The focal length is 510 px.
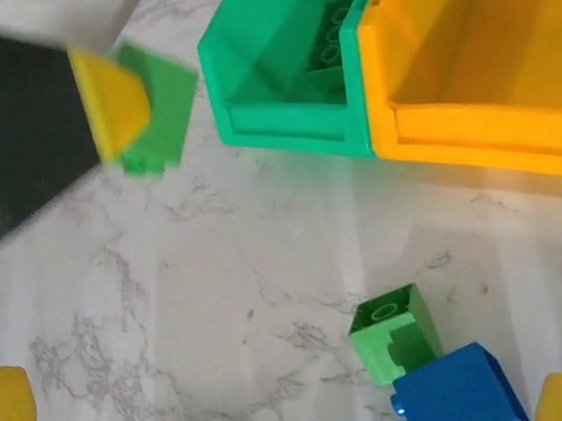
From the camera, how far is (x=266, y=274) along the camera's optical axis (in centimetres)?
31.4

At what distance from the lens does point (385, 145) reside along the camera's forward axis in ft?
0.85

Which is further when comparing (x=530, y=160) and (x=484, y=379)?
(x=530, y=160)

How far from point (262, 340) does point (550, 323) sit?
0.15 metres

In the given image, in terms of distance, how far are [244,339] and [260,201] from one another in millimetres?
92

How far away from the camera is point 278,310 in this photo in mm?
298

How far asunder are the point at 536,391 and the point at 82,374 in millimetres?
297

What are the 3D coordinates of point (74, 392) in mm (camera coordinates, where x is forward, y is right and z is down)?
(366, -147, 130)

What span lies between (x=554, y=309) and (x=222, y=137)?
220 millimetres

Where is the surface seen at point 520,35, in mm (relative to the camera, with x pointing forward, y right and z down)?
(280, 133, -97)

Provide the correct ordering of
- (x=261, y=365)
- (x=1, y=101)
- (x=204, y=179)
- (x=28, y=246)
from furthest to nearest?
(x=28, y=246)
(x=204, y=179)
(x=261, y=365)
(x=1, y=101)

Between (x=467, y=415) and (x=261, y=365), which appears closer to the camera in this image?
(x=467, y=415)

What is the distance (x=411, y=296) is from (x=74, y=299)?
0.955 feet

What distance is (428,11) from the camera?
266mm

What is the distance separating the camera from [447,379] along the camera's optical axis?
0.656ft

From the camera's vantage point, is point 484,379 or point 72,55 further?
point 484,379

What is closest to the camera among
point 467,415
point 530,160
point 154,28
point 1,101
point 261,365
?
point 1,101

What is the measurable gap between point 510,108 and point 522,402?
12.2 centimetres

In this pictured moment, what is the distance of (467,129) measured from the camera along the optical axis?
23.3 cm

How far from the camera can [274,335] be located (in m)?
0.29

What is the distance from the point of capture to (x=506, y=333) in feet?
0.73

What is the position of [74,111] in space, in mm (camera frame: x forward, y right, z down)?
(145, -58, -28)

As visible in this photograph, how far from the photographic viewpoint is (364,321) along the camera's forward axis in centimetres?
24.5
